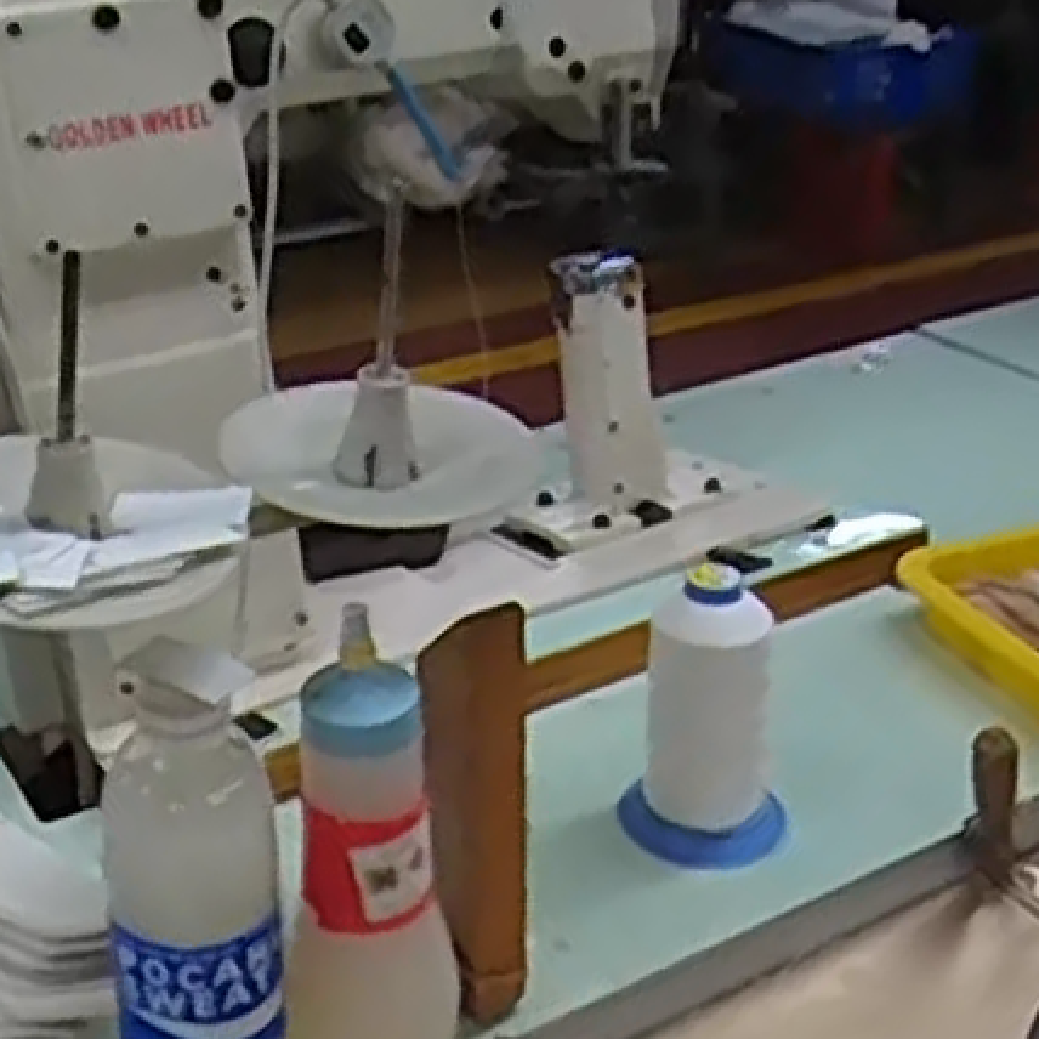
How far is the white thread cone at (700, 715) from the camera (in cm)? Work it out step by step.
Edge pixels: (700, 563), (720, 869)
Physical size ≈ 14.7 cm
Size in pixels = √((720 - 700)² + (869 - 563)²) = 307 px
Focal length ≈ 1610 px
Depth = focal length · physical size / size in pixels = 1610 · 14.7 / 307 = 77.1 cm
